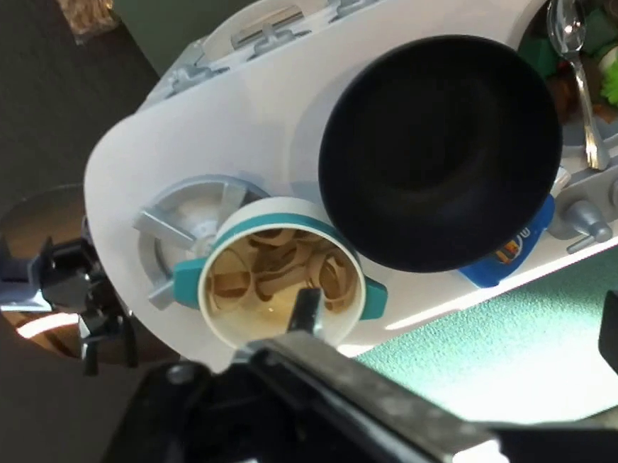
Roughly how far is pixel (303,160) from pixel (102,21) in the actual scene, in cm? 86.2 cm.
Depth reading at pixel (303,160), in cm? 43.3 cm.
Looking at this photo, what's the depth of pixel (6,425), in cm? 172.5 cm.
